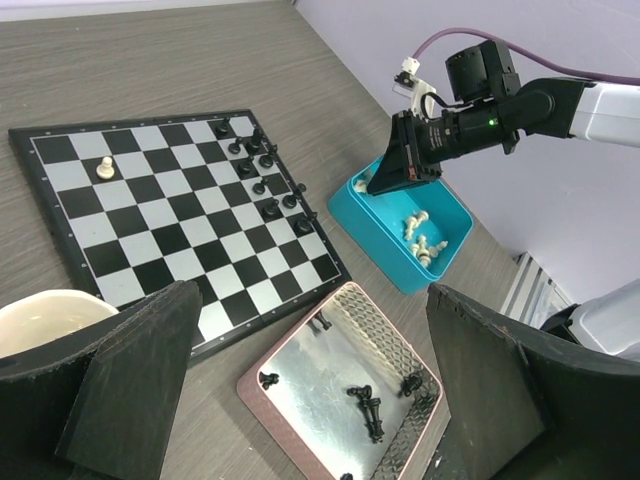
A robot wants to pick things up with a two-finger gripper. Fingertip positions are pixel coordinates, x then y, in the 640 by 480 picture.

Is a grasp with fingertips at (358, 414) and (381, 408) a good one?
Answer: Yes

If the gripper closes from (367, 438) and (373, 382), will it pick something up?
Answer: No

